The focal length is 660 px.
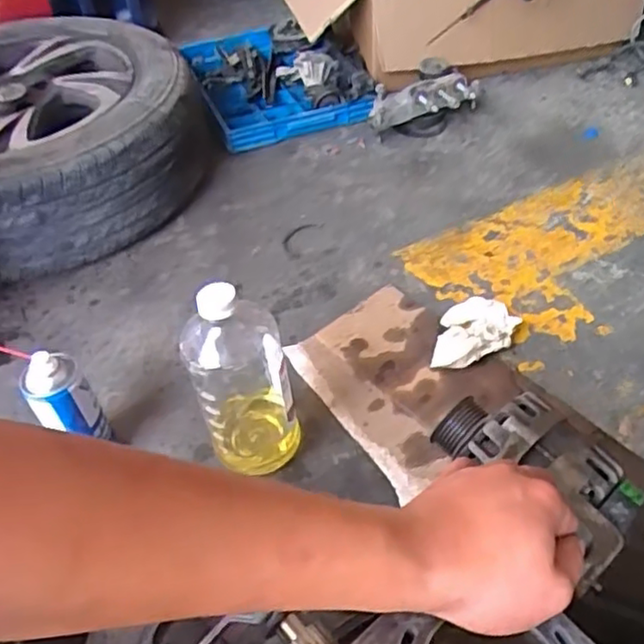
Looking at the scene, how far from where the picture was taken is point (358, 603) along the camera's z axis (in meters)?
0.302

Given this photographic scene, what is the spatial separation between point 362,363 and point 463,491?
608 millimetres

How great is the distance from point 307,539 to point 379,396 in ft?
2.072

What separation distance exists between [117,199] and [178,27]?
1413 millimetres

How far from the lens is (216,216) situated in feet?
4.217

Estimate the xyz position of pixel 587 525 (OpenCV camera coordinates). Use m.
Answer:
(0.182, 0.139, 0.439)

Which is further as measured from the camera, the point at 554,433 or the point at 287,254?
the point at 287,254

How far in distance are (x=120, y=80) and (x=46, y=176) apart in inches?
10.84

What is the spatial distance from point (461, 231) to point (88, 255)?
643mm

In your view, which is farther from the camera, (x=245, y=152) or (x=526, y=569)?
(x=245, y=152)

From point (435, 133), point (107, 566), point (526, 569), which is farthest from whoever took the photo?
point (435, 133)

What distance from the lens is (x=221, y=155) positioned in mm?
1422

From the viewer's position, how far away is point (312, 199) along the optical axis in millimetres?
1226

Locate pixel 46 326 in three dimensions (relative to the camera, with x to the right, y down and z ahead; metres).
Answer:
(-0.448, 0.008, 1.104)

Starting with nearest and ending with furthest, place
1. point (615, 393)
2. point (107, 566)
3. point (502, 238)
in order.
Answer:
point (107, 566) → point (615, 393) → point (502, 238)

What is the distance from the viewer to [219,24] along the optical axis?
2.069 meters

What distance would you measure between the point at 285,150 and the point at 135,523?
3.991 feet

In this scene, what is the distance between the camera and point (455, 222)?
115.7 cm

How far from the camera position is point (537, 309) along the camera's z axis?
1.023m

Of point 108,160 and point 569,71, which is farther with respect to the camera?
point 569,71

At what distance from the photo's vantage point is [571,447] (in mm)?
484

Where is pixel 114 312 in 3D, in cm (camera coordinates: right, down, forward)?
(-33.8, -1.5, 110.1)

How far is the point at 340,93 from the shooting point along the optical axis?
1381 mm
